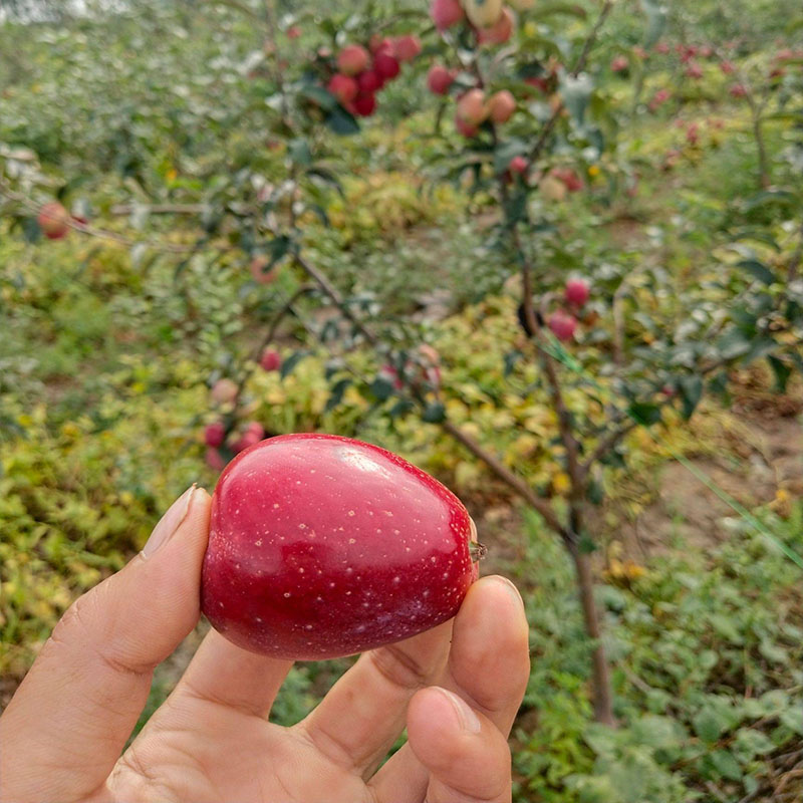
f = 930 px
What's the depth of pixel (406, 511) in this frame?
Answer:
Roughly 1.10 metres.
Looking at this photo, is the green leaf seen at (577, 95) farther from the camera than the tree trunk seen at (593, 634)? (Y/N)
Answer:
N.
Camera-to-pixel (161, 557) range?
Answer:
Roughly 1.08 metres.
